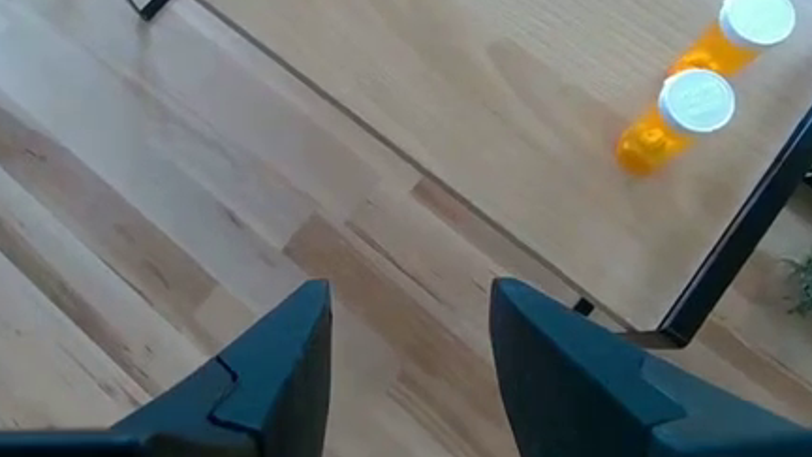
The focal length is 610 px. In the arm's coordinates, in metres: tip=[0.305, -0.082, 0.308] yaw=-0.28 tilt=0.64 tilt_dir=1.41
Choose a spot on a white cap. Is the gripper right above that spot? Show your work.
White cap: at (758, 10)
Where the gripper would land: (420, 352)
Offset right in the image ≈ 0.139 m
Offset up in the image ≈ 0.127 m
Image right, in the arm's axes = (cos(yaw), sin(yaw)) = (cos(-0.28), sin(-0.28)) = (0.961, -0.276)
Image up, in the arm's axes = (-sin(yaw), cos(yaw)) = (0.276, 0.961)
Move = offset right · image right + offset up · image up = 0.139 · (0.961, -0.276) + 0.127 · (0.276, 0.961) = (0.169, 0.084) m
Target = tip + move = (0.305, -0.082) + (0.169, 0.084) = (0.474, 0.002) m
Length of the move = √(0.169² + 0.084²) = 0.189 m
Lined up (within 0.02 m)? 0.189 ≥ 0.02, so no
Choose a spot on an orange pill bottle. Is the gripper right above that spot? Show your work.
Orange pill bottle: at (692, 111)
Where the gripper would land: (420, 352)
Offset right in the image ≈ 0.105 m
Offset up in the image ≈ 0.082 m
Image right, in the arm's axes = (cos(yaw), sin(yaw)) = (cos(-0.28), sin(-0.28)) = (0.961, -0.276)
Image up, in the arm's axes = (-sin(yaw), cos(yaw)) = (0.276, 0.961)
Move = offset right · image right + offset up · image up = 0.105 · (0.961, -0.276) + 0.082 · (0.276, 0.961) = (0.124, 0.050) m
Target = tip + move = (0.305, -0.082) + (0.124, 0.050) = (0.429, -0.032) m
Length of the move = √(0.124² + 0.050²) = 0.134 m
Lined up (within 0.02 m)? 0.134 ≥ 0.02, so no
